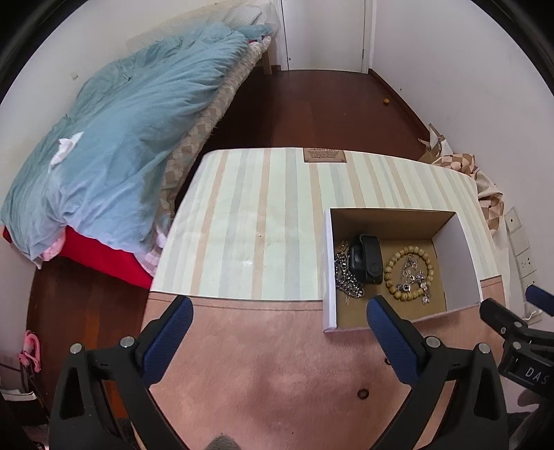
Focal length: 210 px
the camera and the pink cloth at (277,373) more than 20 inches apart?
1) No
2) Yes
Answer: 1
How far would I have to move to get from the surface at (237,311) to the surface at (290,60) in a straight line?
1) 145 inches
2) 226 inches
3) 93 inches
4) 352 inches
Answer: 3
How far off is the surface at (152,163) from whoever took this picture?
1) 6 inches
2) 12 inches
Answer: 2
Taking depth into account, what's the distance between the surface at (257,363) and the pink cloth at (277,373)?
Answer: 1 inch
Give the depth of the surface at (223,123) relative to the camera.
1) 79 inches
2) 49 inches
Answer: 2
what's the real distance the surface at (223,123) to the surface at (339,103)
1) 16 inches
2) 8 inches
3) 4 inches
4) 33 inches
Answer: 4
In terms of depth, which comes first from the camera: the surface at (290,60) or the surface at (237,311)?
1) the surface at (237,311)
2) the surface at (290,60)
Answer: 1
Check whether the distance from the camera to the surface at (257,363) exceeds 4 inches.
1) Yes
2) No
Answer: 1
